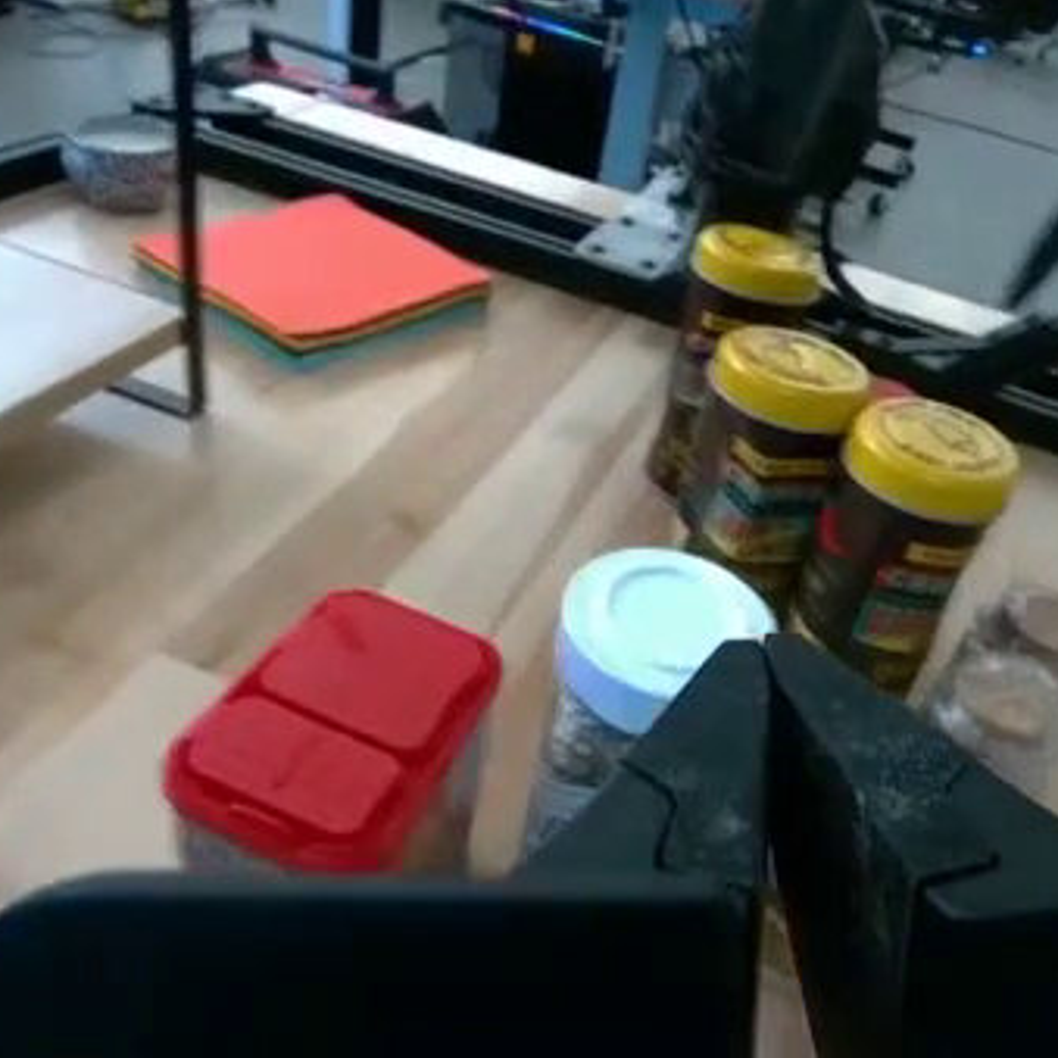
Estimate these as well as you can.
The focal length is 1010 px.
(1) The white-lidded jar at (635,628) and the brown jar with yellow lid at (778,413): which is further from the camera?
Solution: The brown jar with yellow lid is further.
